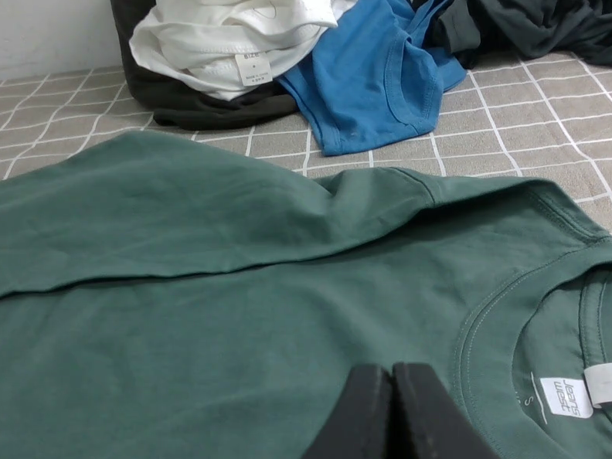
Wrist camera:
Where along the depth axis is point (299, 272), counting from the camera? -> 409 mm
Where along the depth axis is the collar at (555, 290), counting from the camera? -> 346 mm
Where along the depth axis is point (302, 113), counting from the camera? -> 578 mm
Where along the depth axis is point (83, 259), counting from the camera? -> 452 mm
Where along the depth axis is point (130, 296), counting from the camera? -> 420 mm
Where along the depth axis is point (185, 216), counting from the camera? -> 469 mm
